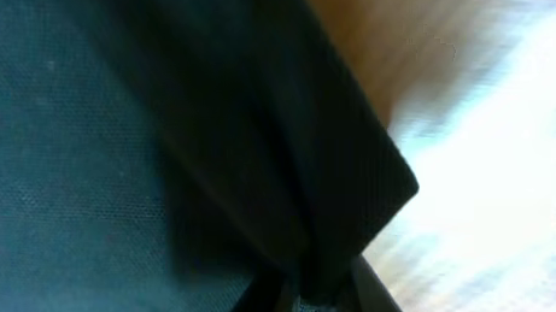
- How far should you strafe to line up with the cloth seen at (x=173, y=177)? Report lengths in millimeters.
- 30 mm to the left
